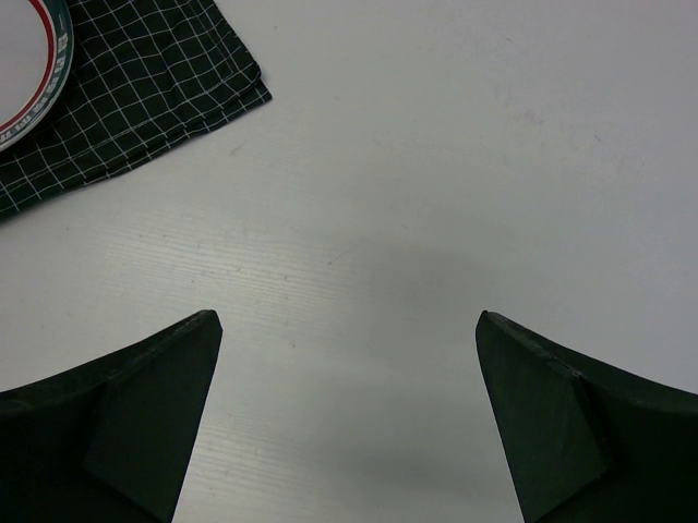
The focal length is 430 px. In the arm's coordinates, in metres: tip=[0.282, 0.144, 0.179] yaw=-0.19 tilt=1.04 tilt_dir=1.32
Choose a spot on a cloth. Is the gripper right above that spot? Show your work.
Cloth: pixel (164, 73)
Where the gripper would land: (326, 331)
Gap right in the picture ≈ -0.132 m
Gap up in the picture ≈ 0.206 m
Picture right, in the arm's axes = (cos(yaw), sin(yaw)) = (cos(-0.19), sin(-0.19)) = (0.982, -0.189)
Picture up, in the arm's axes = (-sin(yaw), cos(yaw)) = (0.189, 0.982)
Move = gap right × picture right + gap up × picture up = -0.132 × (0.982, -0.189) + 0.206 × (0.189, 0.982) = (-0.091, 0.227) m
Target = tip + move = (0.282, 0.144) + (-0.091, 0.227) = (0.191, 0.371) m
Distance to move = √((-0.091)² + 0.227²) = 0.245 m
Lined up (within 0.02 m)? 0.245 ≥ 0.02, so no
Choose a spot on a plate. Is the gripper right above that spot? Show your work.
Plate: pixel (37, 43)
Where the gripper would land: (326, 331)
Gap right in the picture ≈ -0.228 m
Gap up in the picture ≈ 0.223 m
Picture right, in the arm's axes = (cos(yaw), sin(yaw)) = (cos(-0.19), sin(-0.19)) = (0.982, -0.189)
Picture up, in the arm's axes = (-sin(yaw), cos(yaw)) = (0.189, 0.982)
Move = gap right × picture right + gap up × picture up = -0.228 × (0.982, -0.189) + 0.223 × (0.189, 0.982) = (-0.182, 0.262) m
Target = tip + move = (0.282, 0.144) + (-0.182, 0.262) = (0.100, 0.406) m
Distance to move = √((-0.182)² + 0.262²) = 0.319 m
Lined up (within 0.02 m)? 0.319 ≥ 0.02, so no
